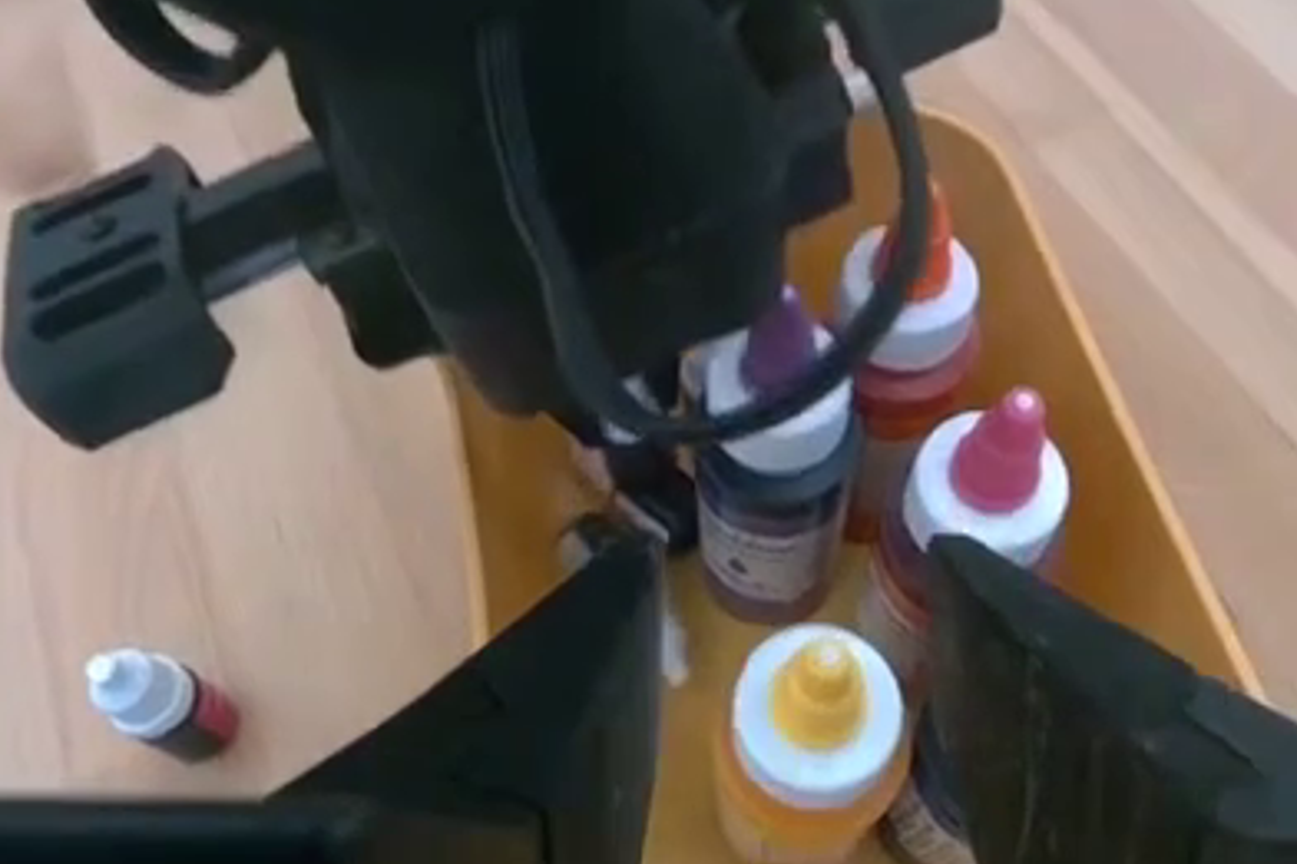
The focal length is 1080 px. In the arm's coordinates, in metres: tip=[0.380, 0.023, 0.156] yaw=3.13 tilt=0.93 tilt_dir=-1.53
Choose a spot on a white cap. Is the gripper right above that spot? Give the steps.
White cap: pixel (808, 776)
Spot straight below the gripper: (797, 793)
Offset right in the image ≈ 0.002 m
Offset up in the image ≈ 0.002 m
Image right, in the arm's axes = (cos(yaw), sin(yaw)) = (cos(3.13), sin(3.13)) = (-1.000, 0.012)
Image up, in the arm's axes = (-sin(yaw), cos(yaw)) = (-0.012, -1.000)
Move = offset right * image right + offset up * image up = 0.002 * (-1.000, 0.012) + 0.002 * (-0.012, -1.000) = (-0.002, -0.002) m
Goal = tip + move = (0.380, 0.023) + (-0.002, -0.002) = (0.378, 0.021) m
Distance to move = sqrt((-0.002)^2 + (-0.002)^2) = 0.003 m
Lined up (within 0.02 m)? 0.003 < 0.02, so yes
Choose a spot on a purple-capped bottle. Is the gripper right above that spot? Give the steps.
Purple-capped bottle: pixel (772, 475)
Spot straight below the gripper: (797, 793)
Offset right in the image ≈ -0.002 m
Offset up in the image ≈ 0.062 m
Image right, in the arm's axes = (cos(yaw), sin(yaw)) = (cos(3.13), sin(3.13)) = (-1.000, 0.012)
Image up, in the arm's axes = (-sin(yaw), cos(yaw)) = (-0.012, -1.000)
Move = offset right * image right + offset up * image up = -0.002 * (-1.000, 0.012) + 0.062 * (-0.012, -1.000) = (0.001, -0.062) m
Goal = tip + move = (0.380, 0.023) + (0.001, -0.062) = (0.381, -0.039) m
Distance to move = sqrt(0.001^2 + (-0.062)^2) = 0.062 m
Lined up (within 0.02 m)? 0.062 >= 0.02, so no
